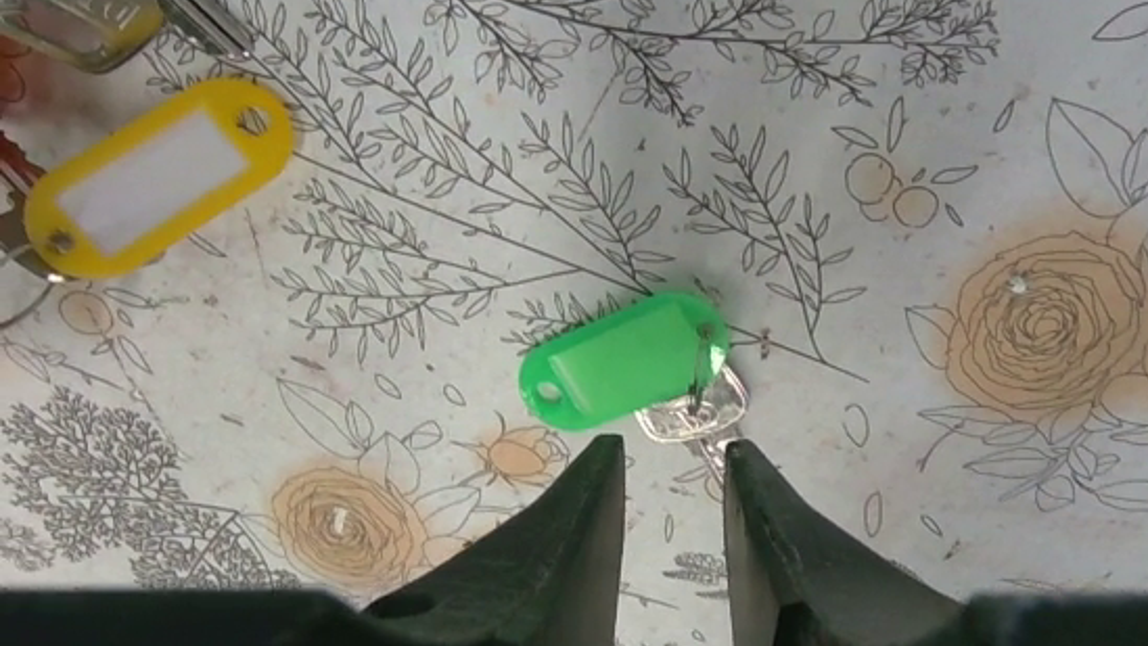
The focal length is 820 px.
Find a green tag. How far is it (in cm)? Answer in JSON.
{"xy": [643, 356], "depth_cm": 16.7}
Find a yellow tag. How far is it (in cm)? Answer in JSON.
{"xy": [136, 193], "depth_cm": 14.7}
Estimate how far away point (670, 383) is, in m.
0.170
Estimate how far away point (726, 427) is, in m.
0.181
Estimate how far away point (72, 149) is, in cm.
16.6
